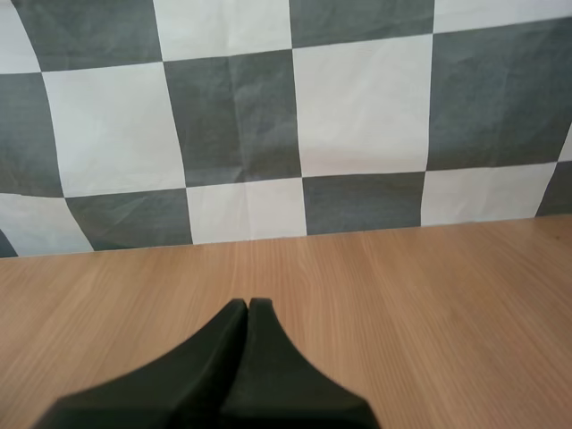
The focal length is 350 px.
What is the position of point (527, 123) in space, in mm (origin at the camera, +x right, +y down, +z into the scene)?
(280, -110, 400)

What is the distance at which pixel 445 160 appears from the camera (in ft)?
1.407

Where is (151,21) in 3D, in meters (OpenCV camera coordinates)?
(-0.159, -0.229, 0.400)

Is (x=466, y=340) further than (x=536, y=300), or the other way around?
(x=536, y=300)

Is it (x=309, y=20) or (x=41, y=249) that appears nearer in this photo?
(x=309, y=20)

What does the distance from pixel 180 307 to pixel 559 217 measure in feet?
1.638

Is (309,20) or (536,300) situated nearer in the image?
(536,300)

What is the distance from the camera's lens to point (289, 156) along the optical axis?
44.7 centimetres

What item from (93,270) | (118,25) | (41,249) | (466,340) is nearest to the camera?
(466,340)

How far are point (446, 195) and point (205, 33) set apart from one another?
361mm

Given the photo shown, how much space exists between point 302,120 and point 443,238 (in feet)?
0.768

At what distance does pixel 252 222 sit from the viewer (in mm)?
474

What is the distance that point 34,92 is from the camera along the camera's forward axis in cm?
42.7

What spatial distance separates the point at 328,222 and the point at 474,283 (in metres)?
0.191

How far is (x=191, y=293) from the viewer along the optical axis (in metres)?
0.383

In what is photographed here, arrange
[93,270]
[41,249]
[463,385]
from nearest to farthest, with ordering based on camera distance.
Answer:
[463,385] < [93,270] < [41,249]

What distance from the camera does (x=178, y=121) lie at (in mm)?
438

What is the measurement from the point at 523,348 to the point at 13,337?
0.472 meters

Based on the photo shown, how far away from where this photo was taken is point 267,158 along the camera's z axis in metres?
0.450

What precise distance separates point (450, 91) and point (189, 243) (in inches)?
14.95

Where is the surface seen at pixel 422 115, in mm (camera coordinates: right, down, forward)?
(160, -122, 411)

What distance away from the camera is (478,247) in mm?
419

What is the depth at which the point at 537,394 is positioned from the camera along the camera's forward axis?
0.823 ft
